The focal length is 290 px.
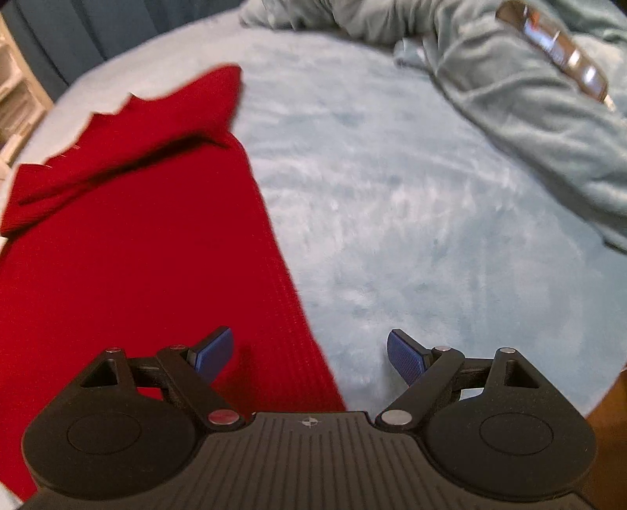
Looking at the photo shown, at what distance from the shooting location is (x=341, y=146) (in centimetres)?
29.9

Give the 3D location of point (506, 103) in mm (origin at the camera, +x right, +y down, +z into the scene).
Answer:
(221, -180, 240)

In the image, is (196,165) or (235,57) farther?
(235,57)

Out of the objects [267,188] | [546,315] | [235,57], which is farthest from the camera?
[235,57]

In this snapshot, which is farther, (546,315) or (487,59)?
(487,59)

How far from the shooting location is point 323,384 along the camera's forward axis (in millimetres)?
175

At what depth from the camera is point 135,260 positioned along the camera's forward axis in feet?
0.806

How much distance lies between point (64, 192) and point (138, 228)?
205mm

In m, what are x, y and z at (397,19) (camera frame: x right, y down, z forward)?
(0.145, -0.410, 0.350)

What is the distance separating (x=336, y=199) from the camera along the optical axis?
10.30 inches

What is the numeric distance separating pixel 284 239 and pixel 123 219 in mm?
191

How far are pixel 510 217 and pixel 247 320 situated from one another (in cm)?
25.3

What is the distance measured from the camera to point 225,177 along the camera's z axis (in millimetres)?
282

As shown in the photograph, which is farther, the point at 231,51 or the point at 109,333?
the point at 231,51

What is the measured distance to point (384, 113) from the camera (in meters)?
0.325

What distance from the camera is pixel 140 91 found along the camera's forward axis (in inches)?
19.93

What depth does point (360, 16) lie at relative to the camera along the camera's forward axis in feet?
1.308

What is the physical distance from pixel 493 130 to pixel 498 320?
8.93 inches

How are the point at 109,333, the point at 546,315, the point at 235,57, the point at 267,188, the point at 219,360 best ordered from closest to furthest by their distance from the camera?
the point at 219,360
the point at 546,315
the point at 109,333
the point at 267,188
the point at 235,57

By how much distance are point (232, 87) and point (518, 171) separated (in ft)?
1.289

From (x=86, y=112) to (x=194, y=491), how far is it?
35.61 inches

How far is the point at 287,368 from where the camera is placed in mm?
183

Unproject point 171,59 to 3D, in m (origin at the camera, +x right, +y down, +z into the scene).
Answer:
(-0.397, -0.579, 0.613)
